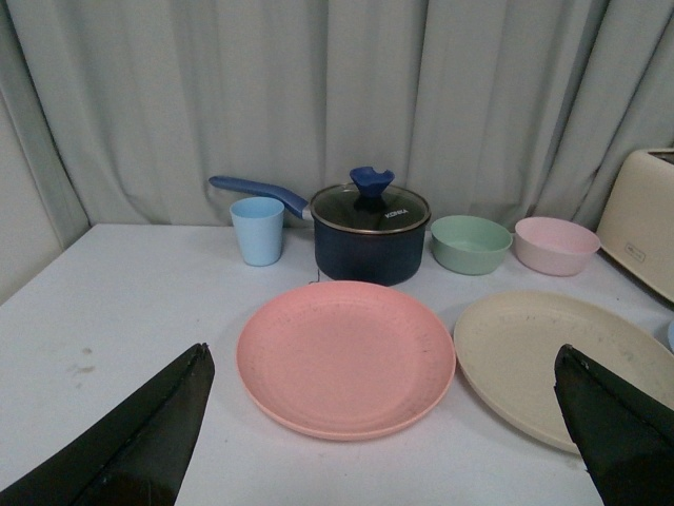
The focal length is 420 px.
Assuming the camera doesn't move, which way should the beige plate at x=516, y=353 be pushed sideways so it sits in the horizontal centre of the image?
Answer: left
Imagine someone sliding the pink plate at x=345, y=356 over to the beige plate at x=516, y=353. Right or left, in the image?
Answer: right
